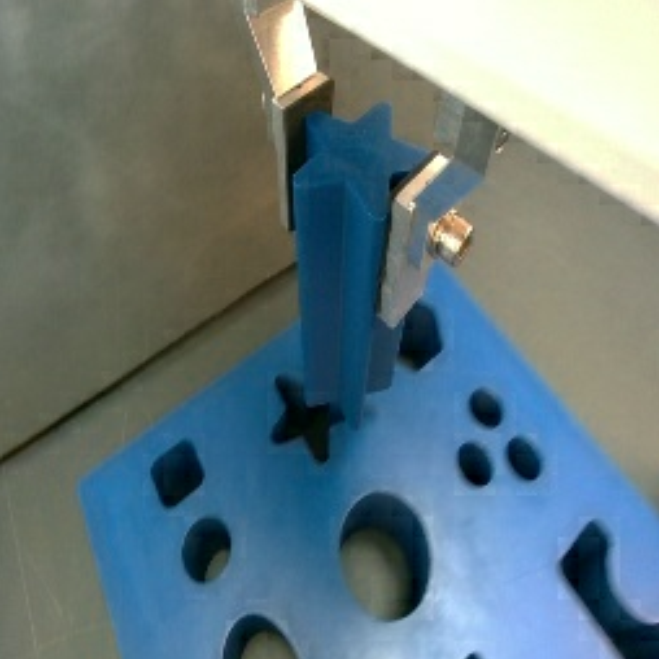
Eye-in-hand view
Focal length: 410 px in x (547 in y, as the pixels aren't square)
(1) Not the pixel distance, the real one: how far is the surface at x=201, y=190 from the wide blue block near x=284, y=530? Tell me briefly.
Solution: About 187 mm, straight-line.
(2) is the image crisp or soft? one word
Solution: Soft
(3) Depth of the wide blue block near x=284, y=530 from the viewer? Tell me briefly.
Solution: 195 mm or so.
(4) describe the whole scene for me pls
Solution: Two metal gripper fingers are holding a long blue peg with a star-shaped cross-section. Below it is a blue board with various cutouts, including round holes and a star-shaped one near the peg's lower end. The board rests on a plain grey-beige surface, and a pale white edge crosses the top right corner.
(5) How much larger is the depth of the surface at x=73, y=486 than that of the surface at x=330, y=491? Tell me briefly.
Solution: Something like 45 mm.
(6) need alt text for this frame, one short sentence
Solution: A metal gripper holds a blue star-shaped peg above a blue board with cutouts of various shapes.
